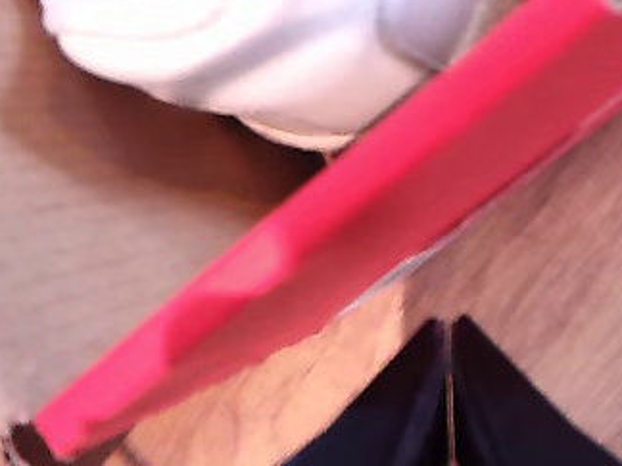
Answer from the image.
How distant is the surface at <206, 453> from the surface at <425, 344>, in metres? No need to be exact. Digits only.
0.14
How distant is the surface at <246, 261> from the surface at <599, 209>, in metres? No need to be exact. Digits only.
0.12
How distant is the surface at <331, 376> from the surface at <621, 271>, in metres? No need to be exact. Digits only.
0.08
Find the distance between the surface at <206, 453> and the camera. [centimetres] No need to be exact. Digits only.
24
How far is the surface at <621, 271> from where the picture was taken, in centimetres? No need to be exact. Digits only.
19
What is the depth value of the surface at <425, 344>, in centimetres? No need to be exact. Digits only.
12
